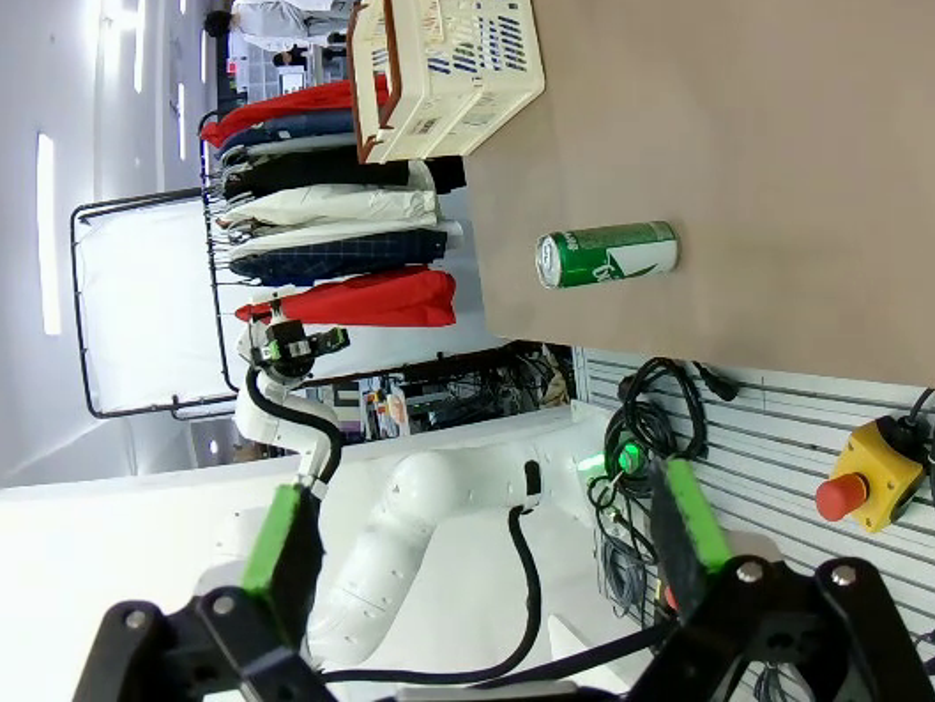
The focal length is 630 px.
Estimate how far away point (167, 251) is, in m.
2.534
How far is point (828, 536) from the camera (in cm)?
60.4
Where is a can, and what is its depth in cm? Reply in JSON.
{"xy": [594, 255], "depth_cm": 56.6}
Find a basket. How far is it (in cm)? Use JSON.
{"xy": [440, 22], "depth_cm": 77.3}
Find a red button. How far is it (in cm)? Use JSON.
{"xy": [842, 494], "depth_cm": 47.5}
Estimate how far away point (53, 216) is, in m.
2.910
